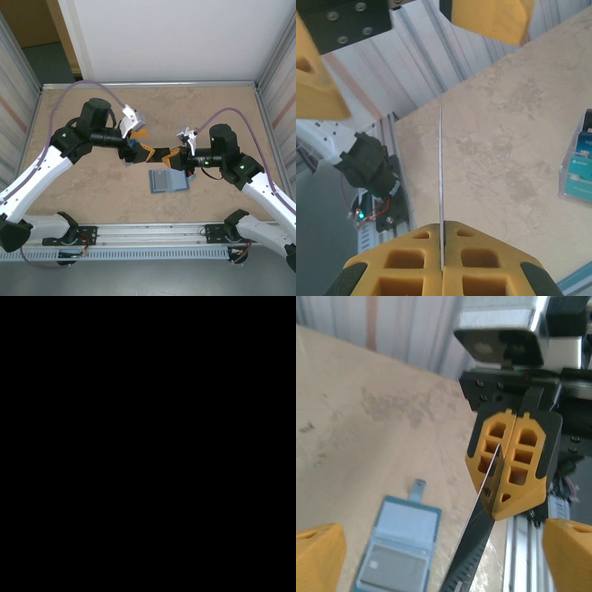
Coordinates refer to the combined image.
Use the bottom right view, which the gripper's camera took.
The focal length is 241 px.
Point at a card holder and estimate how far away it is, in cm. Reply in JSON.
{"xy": [406, 528], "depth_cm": 40.0}
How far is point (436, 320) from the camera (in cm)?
64.9
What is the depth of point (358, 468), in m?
0.454
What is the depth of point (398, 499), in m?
0.430
